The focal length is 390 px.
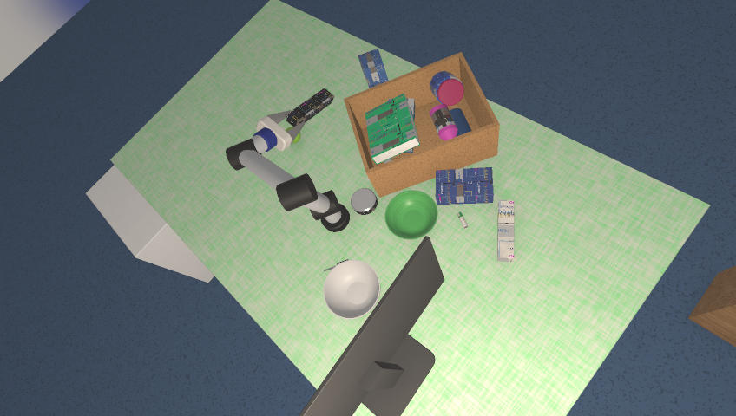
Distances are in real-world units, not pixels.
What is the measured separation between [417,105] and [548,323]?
0.814 meters

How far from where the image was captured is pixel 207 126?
1619 millimetres

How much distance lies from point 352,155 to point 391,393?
773mm

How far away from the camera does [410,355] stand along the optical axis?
3.469 feet

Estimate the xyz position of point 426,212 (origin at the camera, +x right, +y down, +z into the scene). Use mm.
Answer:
(183, 15, 1209)

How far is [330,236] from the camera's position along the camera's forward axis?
1273 millimetres

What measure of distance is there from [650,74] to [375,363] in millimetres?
2323

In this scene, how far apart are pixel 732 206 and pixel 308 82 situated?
201.3 cm

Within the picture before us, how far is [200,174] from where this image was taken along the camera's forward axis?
5.005ft

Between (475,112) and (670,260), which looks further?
(475,112)

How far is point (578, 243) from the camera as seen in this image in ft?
3.501

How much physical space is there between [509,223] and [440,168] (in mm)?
267

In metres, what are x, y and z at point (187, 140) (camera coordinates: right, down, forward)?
(-0.758, -0.282, 1.619)

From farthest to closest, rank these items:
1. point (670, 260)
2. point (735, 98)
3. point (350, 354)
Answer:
point (735, 98) → point (670, 260) → point (350, 354)

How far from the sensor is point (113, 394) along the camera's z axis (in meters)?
2.240

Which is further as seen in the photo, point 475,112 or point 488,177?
point 475,112

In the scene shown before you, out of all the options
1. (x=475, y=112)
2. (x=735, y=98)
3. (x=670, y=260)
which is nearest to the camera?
(x=670, y=260)

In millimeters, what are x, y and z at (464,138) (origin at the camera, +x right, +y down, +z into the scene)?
(275, -198, 1098)

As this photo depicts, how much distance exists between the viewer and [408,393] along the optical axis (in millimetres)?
1022

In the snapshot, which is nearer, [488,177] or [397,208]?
[488,177]

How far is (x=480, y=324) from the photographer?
1.051 metres

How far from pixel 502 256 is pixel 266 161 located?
0.693 meters

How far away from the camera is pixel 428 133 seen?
1.327 m
